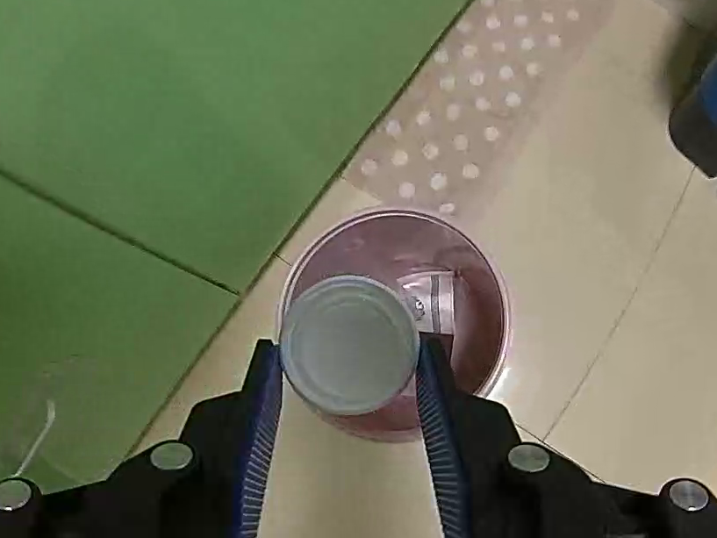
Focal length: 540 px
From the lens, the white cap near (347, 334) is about 12 cm away.
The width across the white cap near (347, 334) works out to 3 cm.
